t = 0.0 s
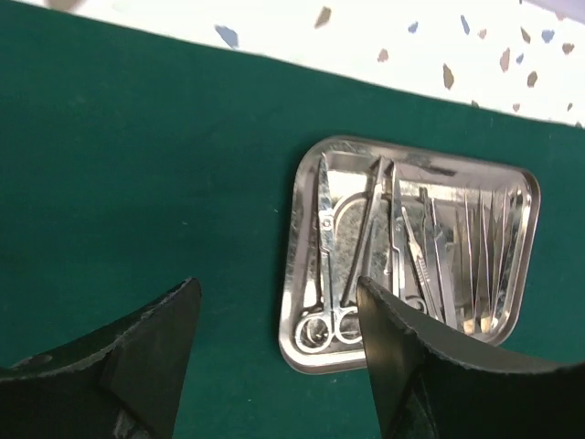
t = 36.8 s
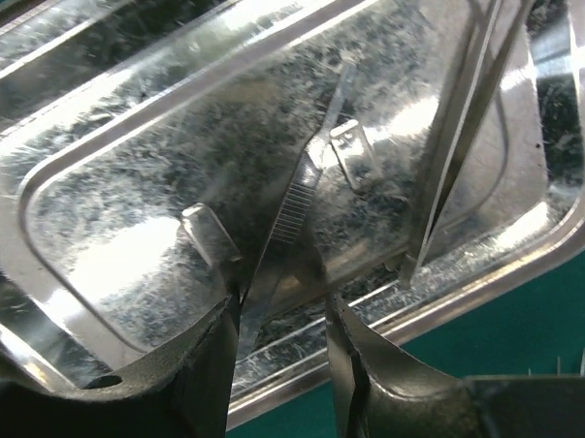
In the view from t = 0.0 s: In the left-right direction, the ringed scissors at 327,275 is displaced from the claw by 0.029 m to the right.
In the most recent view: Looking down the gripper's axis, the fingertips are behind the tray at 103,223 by 0.010 m.
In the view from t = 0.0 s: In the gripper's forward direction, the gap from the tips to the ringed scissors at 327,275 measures 0.059 m.
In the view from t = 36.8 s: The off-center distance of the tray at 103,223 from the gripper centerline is 0.061 m to the left.
